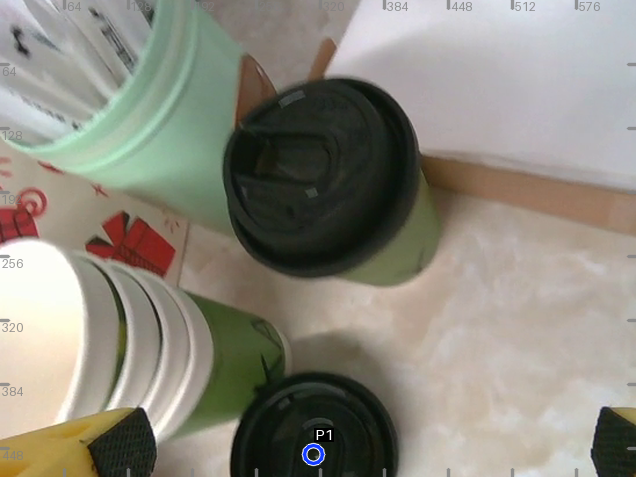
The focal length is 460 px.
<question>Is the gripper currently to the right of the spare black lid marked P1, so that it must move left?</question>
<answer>yes</answer>
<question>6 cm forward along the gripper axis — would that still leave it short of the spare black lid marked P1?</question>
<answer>yes</answer>
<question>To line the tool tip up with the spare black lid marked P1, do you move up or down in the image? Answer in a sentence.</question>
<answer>Shift down, then it points at the spare black lid marked P1.</answer>
